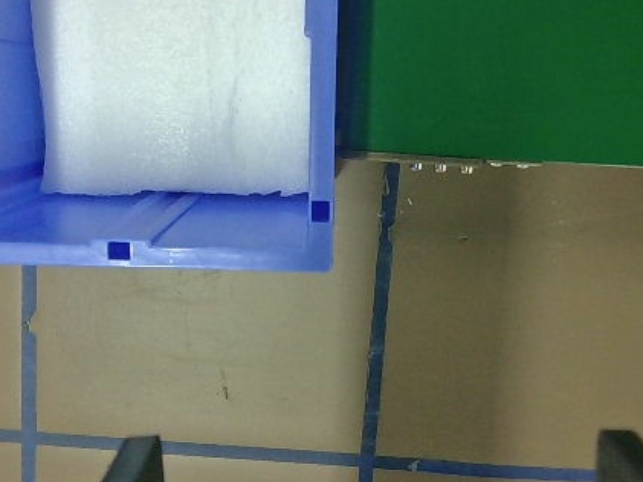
Is pixel (610,20) more than 20 centimeters from where the picture was taken?
Answer:
yep
How much is the distance from pixel (408,365) to pixel (604,127)? (in centimetres) Roughly is fine.
Answer:
20 centimeters
Say the depth of pixel (303,398). (in centimetres) Roughly is fine.
Answer:
49 centimeters
So how far is pixel (500,54) from pixel (303,398)? (in centimetres) Roughly is fine.
Answer:
26 centimeters
Tell me how far into the scene pixel (408,365) sits, measured from the camera. (in centimetres) Roughly is fine.
Answer:
49 centimeters
distance from camera to pixel (604,127)? (in centimetres) Roughly is fine.
Answer:
39 centimeters
How much distance lies between pixel (295,55) and pixel (610,20), point to point? (in centimetres) Roughly is fine.
Answer:
17 centimeters
is pixel (500,54) closer than 20 centimeters to the camera
Answer:
nope
